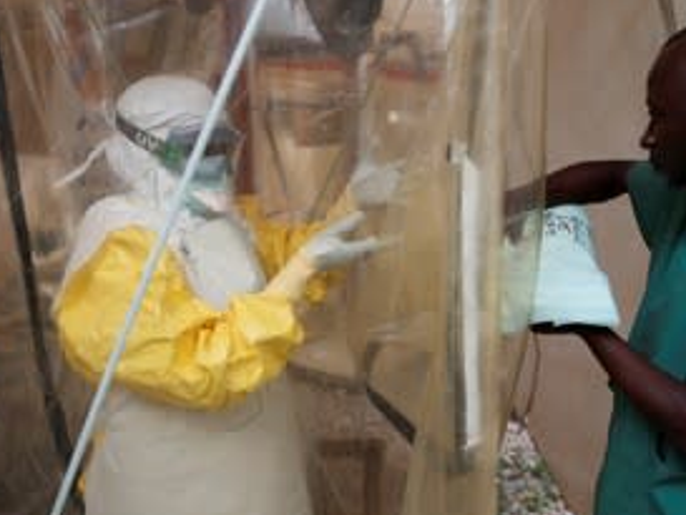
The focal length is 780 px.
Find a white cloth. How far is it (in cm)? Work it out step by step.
Position in the image: (571, 275)
Endpoints: (559, 207), (579, 322)
Apparent span = √((579 - 559)² + (322 - 207)²) = 117 px
True span ≈ 20.1 cm
Depth = focal length × true span / apparent span = 780 × 20.1 / 117 = 134.0 cm
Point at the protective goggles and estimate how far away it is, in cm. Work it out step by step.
Position in the image: (182, 141)
Endpoints: (119, 129), (237, 146)
Apparent span = √((237 - 119)² + (146 - 129)²) = 119 px
True span ≈ 19.9 cm
Depth = focal length × true span / apparent span = 780 × 19.9 / 119 = 130.4 cm
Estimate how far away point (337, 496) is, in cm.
168.3
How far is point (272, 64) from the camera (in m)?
1.465
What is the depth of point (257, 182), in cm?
159.4
